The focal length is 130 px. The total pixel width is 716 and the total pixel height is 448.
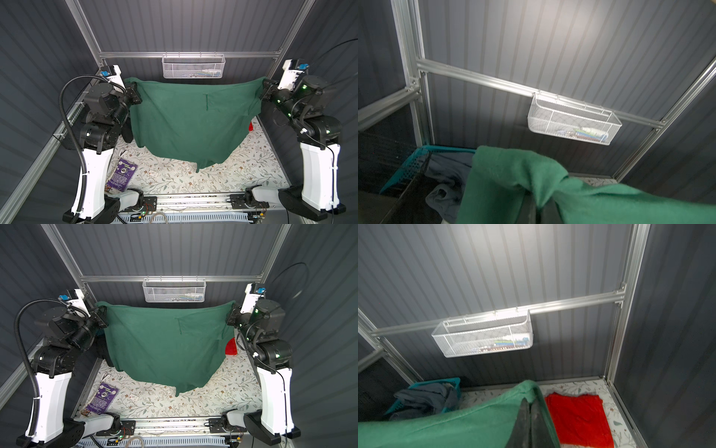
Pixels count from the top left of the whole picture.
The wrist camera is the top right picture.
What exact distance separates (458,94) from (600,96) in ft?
2.080

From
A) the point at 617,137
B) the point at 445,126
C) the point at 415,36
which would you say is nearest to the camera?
the point at 415,36

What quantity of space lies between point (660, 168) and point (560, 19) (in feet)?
2.950

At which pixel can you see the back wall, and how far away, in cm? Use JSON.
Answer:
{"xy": [551, 39], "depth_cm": 45.5}

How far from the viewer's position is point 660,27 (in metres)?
0.475

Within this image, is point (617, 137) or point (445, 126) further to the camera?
point (617, 137)

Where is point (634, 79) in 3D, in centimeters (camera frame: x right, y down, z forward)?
(44.6, -13.8, 57.3)

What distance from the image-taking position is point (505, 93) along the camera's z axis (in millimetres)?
537

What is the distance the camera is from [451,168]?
1.680 ft

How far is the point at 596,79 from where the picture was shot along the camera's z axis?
0.551 meters

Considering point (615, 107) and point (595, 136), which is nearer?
point (595, 136)

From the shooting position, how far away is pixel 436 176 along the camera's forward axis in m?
0.481

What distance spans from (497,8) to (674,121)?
3.249 ft

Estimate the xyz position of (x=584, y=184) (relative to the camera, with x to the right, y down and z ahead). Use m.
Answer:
(0.033, 0.046, 0.085)

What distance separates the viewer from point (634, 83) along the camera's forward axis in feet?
1.904

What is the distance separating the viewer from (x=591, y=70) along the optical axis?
52.6 centimetres

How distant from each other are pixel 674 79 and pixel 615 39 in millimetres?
390

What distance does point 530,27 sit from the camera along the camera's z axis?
43.3 cm
